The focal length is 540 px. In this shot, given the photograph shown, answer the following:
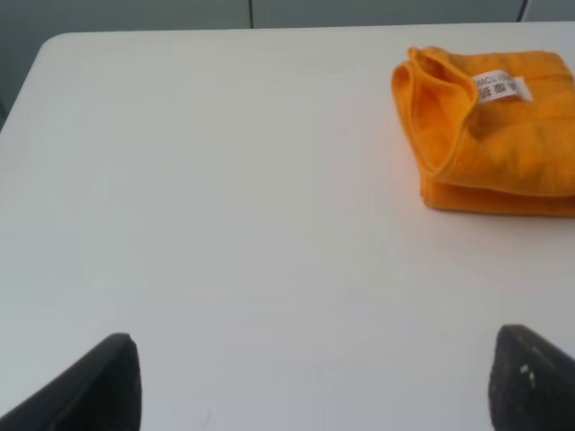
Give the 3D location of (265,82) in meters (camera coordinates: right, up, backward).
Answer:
(-0.023, 0.144, -0.604)

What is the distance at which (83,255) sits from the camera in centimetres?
45.7

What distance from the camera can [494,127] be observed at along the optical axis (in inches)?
18.67

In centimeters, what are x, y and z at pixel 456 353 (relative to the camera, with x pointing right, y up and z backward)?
(12.5, -10.3, -40.4)

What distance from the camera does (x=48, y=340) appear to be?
408 mm

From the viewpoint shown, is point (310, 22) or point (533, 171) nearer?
point (533, 171)

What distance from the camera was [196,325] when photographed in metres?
0.417

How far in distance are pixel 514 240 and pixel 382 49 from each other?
0.286 metres

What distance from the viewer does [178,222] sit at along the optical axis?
1.573ft

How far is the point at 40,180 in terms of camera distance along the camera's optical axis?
1.674 feet

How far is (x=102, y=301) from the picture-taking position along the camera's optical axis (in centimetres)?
43.0

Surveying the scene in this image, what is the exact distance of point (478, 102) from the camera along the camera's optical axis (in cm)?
45.5

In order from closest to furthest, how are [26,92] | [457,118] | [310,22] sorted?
[457,118] → [26,92] → [310,22]

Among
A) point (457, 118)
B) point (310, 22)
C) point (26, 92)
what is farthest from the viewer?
point (310, 22)

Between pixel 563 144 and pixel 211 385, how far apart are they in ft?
1.120

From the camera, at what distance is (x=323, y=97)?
588mm

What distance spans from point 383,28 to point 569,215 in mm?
319

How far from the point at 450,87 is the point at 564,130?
10.3 centimetres

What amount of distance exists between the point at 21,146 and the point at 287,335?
0.329 meters

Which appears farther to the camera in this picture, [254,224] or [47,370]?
[254,224]

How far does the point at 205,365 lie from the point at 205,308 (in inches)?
1.82

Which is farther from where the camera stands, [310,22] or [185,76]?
[310,22]

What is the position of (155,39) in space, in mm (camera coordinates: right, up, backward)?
(-155, 205, -654)
